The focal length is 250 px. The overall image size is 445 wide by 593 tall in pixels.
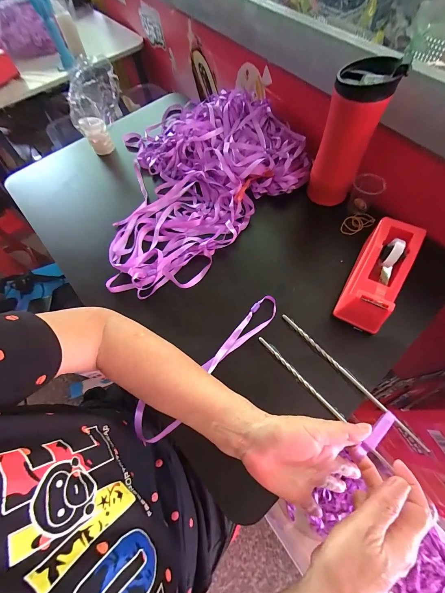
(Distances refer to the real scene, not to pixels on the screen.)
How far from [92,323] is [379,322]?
14.23 inches

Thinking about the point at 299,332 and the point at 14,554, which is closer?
the point at 14,554

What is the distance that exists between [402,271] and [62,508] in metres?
0.432

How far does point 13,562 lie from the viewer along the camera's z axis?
156mm

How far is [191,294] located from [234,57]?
0.769 meters

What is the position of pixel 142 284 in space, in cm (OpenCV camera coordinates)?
(-13.2, -2.0, 41.2)

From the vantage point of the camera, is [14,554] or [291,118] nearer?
[14,554]

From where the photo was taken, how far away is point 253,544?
843mm

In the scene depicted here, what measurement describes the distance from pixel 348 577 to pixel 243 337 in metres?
0.241

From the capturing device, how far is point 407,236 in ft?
1.138

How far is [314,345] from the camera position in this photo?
350mm

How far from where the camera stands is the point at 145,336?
308 mm

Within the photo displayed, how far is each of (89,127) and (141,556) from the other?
2.354ft

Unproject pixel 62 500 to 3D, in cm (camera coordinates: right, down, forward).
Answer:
(-12.5, 16.0, 19.6)

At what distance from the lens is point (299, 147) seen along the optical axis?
0.486m

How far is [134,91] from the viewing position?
1.166 metres

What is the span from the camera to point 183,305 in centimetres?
42.0

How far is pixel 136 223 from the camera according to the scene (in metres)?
0.473

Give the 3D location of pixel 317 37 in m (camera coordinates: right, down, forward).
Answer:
(0.253, -0.692, 0.669)

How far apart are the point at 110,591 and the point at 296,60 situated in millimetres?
1135

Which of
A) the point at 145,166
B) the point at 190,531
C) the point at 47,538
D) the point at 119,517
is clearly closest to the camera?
the point at 47,538

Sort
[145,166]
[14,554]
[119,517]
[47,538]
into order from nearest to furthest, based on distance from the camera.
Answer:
[14,554], [47,538], [119,517], [145,166]

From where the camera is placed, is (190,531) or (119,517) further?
(190,531)
